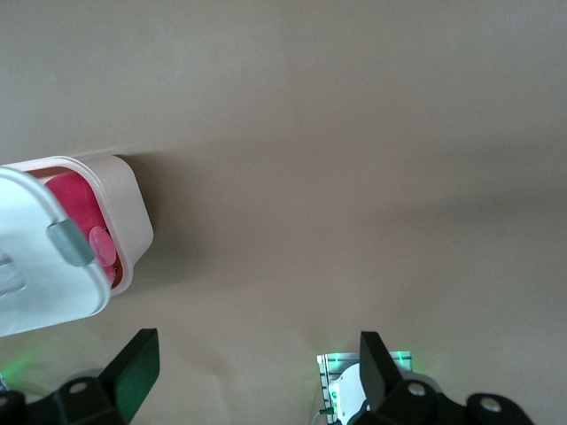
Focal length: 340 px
fingertips to the lid at pixel (35, 274) ... 39.9 cm.
